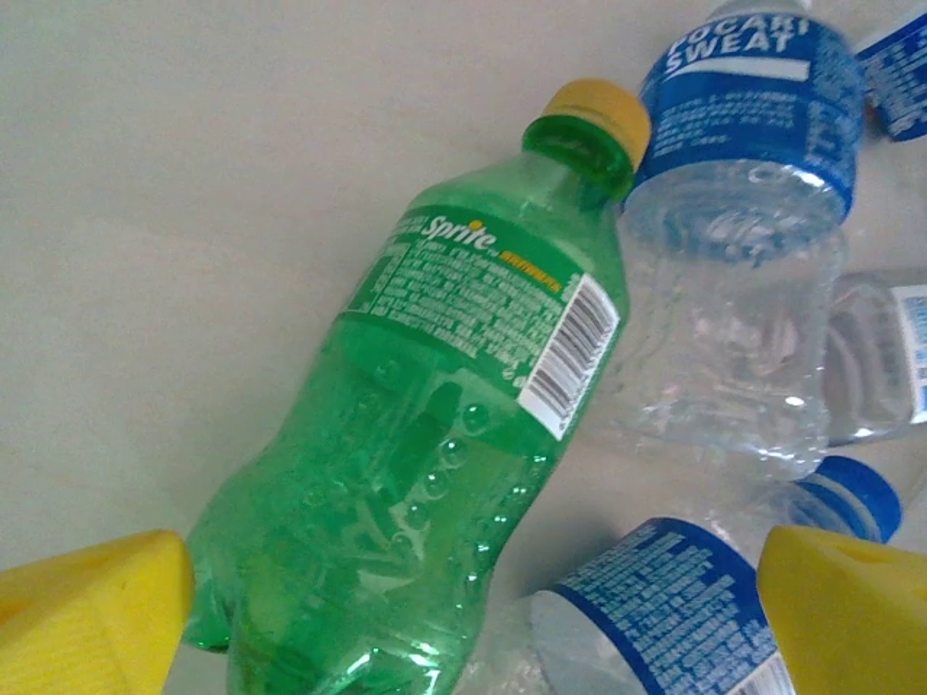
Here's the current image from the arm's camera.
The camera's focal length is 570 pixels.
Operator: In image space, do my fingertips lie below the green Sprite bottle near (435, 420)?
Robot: Yes.
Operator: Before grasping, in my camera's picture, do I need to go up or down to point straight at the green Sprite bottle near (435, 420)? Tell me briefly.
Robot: Up in the wrist-cam view.
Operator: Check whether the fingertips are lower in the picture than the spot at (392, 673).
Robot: No.
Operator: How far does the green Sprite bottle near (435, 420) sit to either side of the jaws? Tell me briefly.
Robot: 7mm to the left, approximately.
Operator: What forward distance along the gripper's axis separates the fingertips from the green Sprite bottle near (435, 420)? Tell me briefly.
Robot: Close to 19mm.
